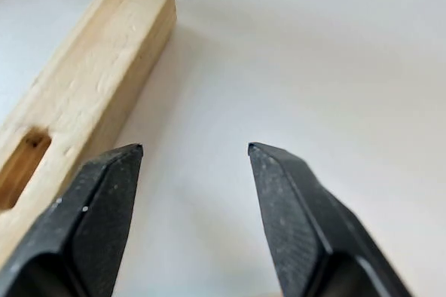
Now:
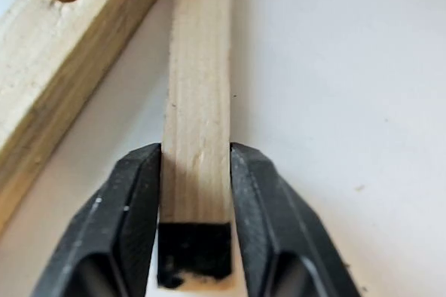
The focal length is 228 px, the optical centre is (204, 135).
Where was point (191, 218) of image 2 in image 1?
out of view
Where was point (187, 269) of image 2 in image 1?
out of view
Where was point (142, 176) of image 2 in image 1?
on the gripper
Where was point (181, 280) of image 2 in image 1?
out of view
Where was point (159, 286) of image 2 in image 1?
out of view
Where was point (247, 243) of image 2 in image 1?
on the gripper
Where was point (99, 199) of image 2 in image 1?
on the gripper
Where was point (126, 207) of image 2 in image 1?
on the gripper
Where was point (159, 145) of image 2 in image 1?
on the gripper
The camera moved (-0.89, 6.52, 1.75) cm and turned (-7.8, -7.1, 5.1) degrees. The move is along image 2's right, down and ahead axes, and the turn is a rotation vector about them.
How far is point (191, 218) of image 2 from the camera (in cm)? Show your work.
Same point in image 1: out of view, so can't triangulate
Depth ≈ 8.5 cm
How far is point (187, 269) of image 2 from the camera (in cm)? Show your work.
Same point in image 1: out of view, so can't triangulate
Depth ≈ 8.0 cm
